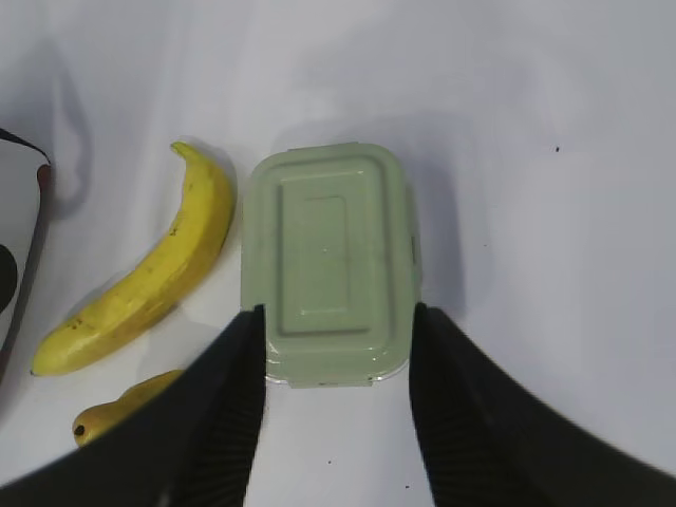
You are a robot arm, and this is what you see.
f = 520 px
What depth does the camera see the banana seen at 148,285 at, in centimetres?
Its depth is about 34.6cm.

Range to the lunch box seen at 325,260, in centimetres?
I'd estimate 30.4cm.

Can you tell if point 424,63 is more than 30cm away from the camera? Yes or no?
Yes.

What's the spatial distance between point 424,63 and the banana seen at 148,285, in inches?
approx 10.1in

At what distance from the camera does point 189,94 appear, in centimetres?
Depth: 43.3cm.

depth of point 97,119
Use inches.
Maybe 17.4in.

